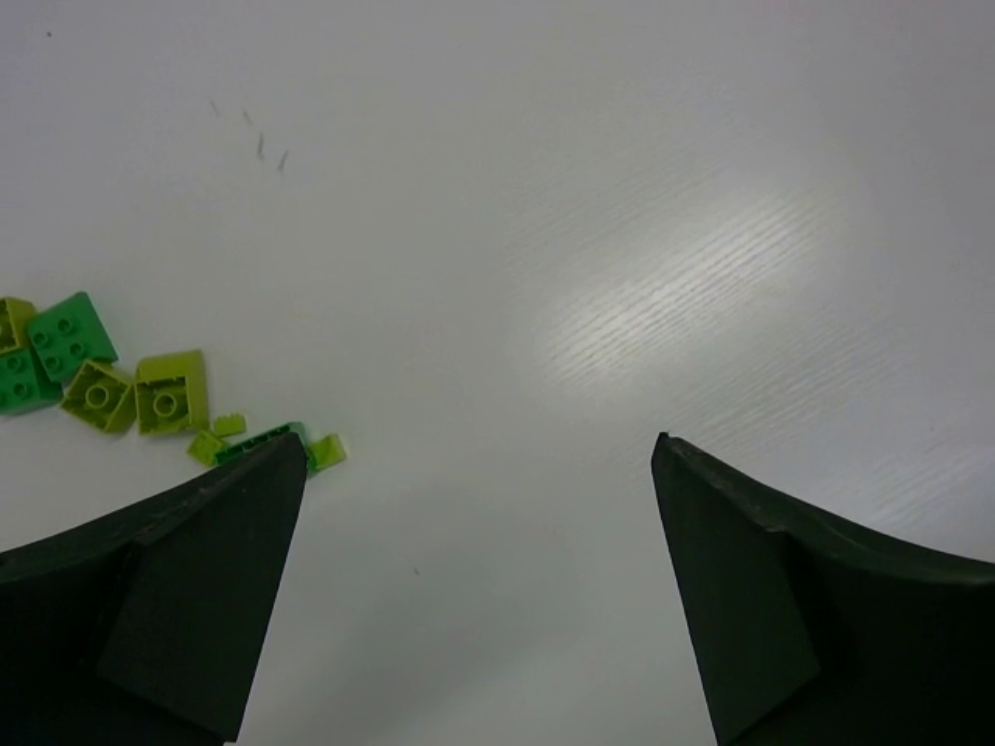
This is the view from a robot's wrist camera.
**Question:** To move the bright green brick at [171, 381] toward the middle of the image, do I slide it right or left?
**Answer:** Right.

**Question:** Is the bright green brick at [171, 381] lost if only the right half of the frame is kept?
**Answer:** Yes.

